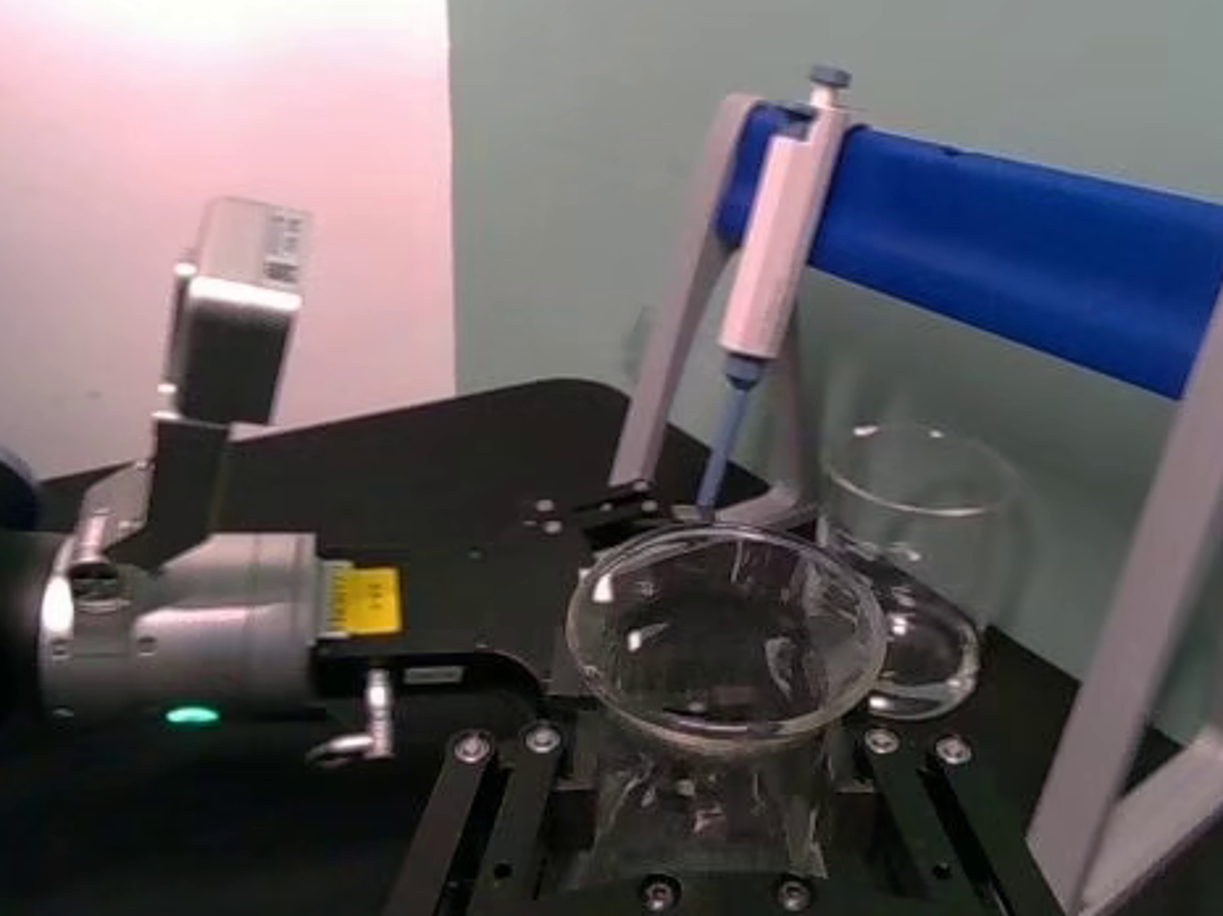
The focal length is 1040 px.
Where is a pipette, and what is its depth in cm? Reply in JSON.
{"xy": [800, 161], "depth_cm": 47.2}
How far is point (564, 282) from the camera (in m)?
0.91
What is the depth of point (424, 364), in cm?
111.3
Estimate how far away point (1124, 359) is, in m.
0.37
